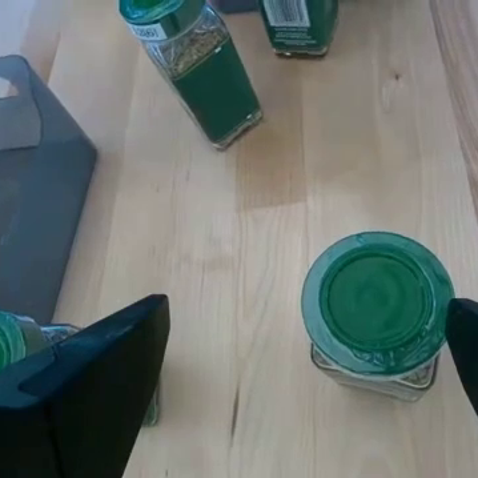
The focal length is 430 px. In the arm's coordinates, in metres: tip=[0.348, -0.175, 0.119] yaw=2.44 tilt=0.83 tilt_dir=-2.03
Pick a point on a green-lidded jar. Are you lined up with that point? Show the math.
Green-lidded jar: at (377, 300)
Going straight down, the gripper lands at: (309, 337)
Offset right in the picture: about 0.021 m
Offset up in the picture: about 0.010 m
Picture right, in the arm's axes = (cos(yaw), sin(yaw)) = (cos(2.44), sin(2.44)) = (-0.764, 0.645)
Picture up, in the arm's axes = (-sin(yaw), cos(yaw)) = (-0.645, -0.764)
Move = offset right * picture right + offset up * picture up = 0.021 * (-0.764, 0.645) + 0.010 * (-0.645, -0.764) = (-0.022, 0.006) m
Target = tip + move = (0.348, -0.175) + (-0.022, 0.006) = (0.326, -0.169) m
Length of the move = sqrt((-0.022)^2 + 0.006^2) = 0.023 m
Lined up (within 0.02 m)? 0.023 >= 0.02, so no
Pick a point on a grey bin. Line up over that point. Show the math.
Grey bin: at (3, 200)
Going straight down, the gripper lands at: (309, 337)
Offset right in the picture: about -0.251 m
Offset up in the picture: about 0.148 m
Picture right, in the arm's axes = (cos(yaw), sin(yaw)) = (cos(2.44), sin(2.44)) = (-0.764, 0.645)
Picture up, in the arm's axes = (-sin(yaw), cos(yaw)) = (-0.645, -0.764)
Move = offset right * picture right + offset up * picture up = -0.251 * (-0.764, 0.645) + 0.148 * (-0.645, -0.764) = (0.096, -0.275) m
Target = tip + move = (0.348, -0.175) + (0.096, -0.275) = (0.444, -0.450) m
Length of the move = sqrt(0.096^2 + (-0.275)^2) = 0.291 m
Already lined up (within 0.02 m)? 0.291 >= 0.02, so no
